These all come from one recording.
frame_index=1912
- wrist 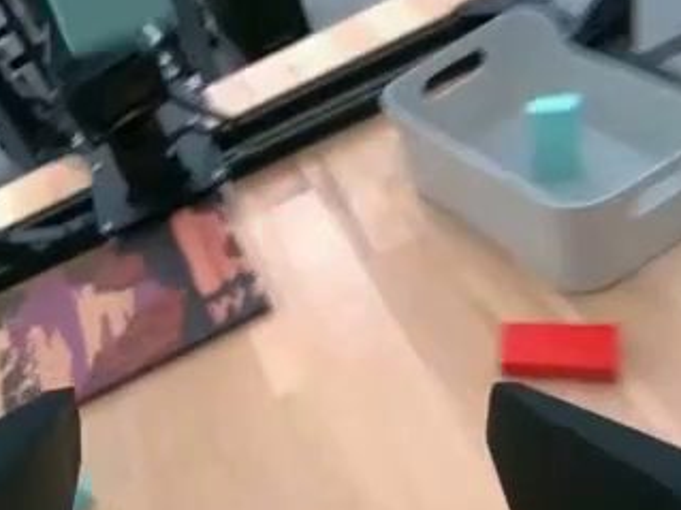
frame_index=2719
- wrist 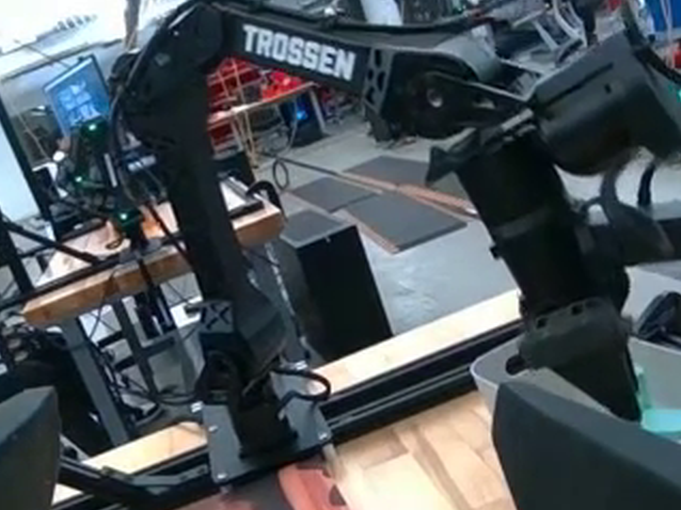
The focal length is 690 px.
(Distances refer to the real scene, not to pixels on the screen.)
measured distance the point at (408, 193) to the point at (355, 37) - 444.2 cm
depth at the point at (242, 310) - 64.7 cm
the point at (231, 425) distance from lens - 73.7 cm
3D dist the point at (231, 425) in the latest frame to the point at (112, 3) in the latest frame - 469.2 cm
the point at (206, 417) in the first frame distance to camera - 44.6 cm
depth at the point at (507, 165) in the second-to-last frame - 54.3 cm
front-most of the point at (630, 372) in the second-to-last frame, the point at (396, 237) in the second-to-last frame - The point at (630, 372) in the second-to-last frame
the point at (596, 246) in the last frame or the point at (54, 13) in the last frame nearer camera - The point at (596, 246) in the last frame
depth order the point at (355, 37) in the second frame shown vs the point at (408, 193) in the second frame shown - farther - The point at (408, 193) in the second frame shown
